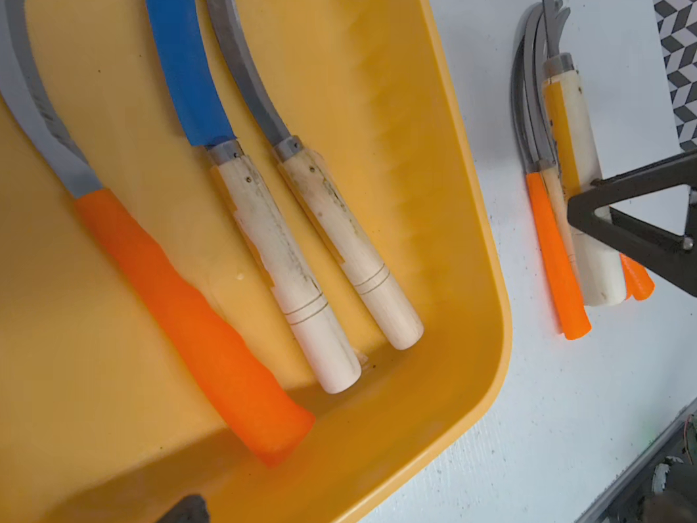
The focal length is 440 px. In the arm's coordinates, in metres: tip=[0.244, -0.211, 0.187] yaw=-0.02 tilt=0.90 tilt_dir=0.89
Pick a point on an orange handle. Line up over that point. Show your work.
Orange handle: pixel (265, 418)
Going straight down, the gripper lands at: (198, 407)
Error right in the picture ≈ 0.025 m
Error up in the picture ≈ -0.004 m
Picture right, in the arm's axes = (cos(yaw), sin(yaw)) = (cos(-0.02), sin(-0.02)) = (1.000, -0.020)
Picture up, in the arm's axes = (-sin(yaw), cos(yaw)) = (0.020, 1.000)
Move = error right · picture right + error up · picture up = 0.025 · (1.000, -0.020) + (-0.004) · (0.020, 1.000) = (0.025, -0.005) m
New position = tip + move = (0.244, -0.211) + (0.025, -0.005) = (0.269, -0.216) m
Distance to move = √(0.025² + (-0.005)²) = 0.025 m
Lined up before moving (within 0.02 m)? 0.025 ≥ 0.02, so no
